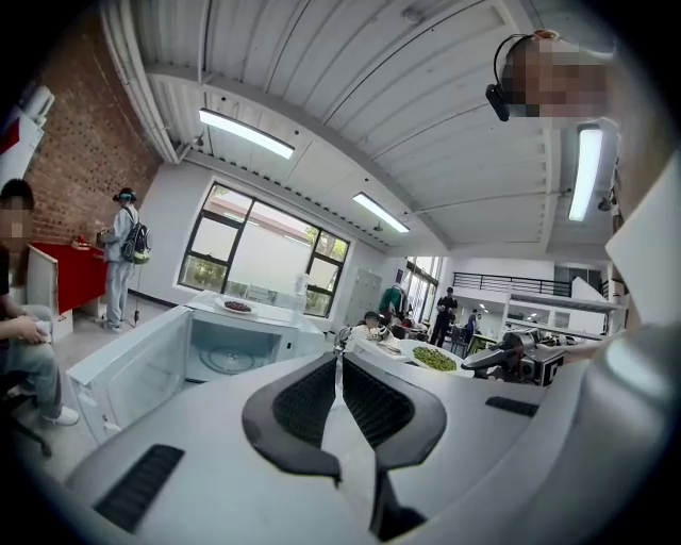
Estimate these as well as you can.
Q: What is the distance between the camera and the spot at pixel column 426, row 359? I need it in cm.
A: 24.5 cm.
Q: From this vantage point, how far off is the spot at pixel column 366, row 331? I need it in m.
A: 1.822 m.
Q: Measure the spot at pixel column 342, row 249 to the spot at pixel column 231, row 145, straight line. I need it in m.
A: 3.388 m.
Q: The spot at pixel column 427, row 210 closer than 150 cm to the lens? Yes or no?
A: No.
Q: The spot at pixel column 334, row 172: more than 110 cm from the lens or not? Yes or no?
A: Yes.
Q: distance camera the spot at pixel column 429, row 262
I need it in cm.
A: 543.9 cm.
